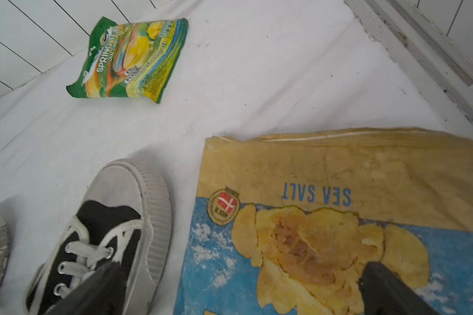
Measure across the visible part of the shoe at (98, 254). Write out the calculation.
Physical size ~ 9.6 cm
Endpoints: (59, 240), (160, 278)
Size in the image = sqrt((160 - 59)**2 + (278 - 240)**2) = 108 px
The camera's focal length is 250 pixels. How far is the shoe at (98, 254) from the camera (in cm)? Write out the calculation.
Depth = focal length * physical size / size in the image = 250 * 9.6 / 108 = 22.2 cm
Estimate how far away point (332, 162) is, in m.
0.196
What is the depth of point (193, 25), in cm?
37.1
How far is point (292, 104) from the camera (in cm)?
25.5
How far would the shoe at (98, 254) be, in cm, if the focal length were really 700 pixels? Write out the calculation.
Depth = focal length * physical size / size in the image = 700 * 9.6 / 108 = 62.2 cm
